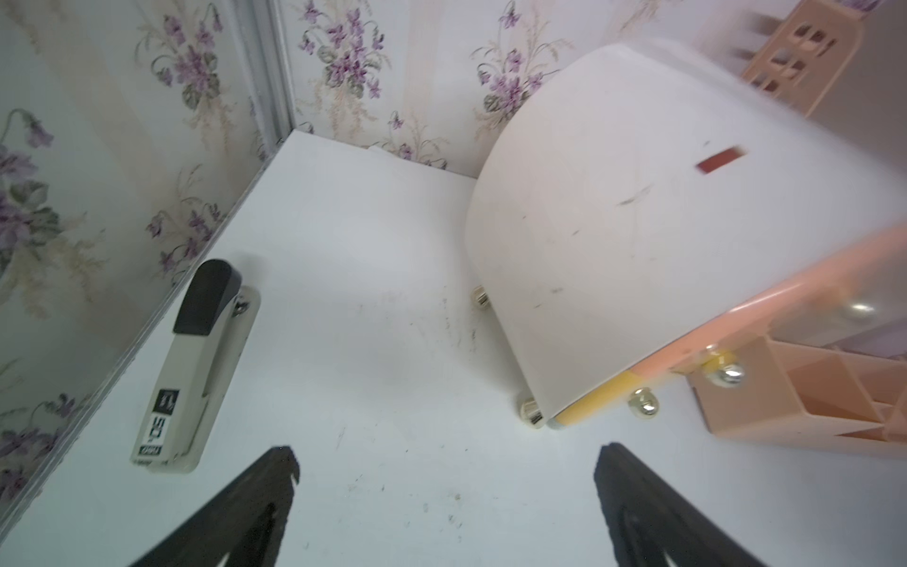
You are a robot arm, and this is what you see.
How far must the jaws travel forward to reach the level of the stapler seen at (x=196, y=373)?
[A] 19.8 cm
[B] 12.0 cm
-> B
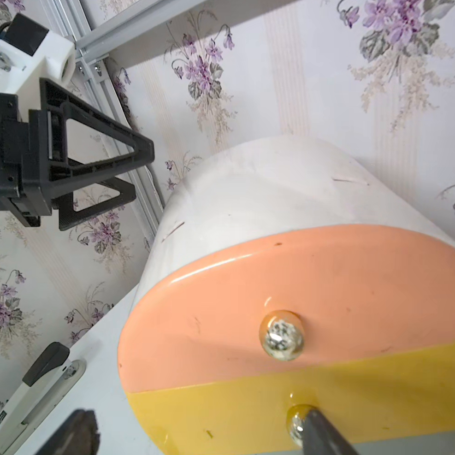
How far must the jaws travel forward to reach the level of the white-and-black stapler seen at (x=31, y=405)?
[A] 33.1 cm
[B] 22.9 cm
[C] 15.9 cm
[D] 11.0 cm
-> B
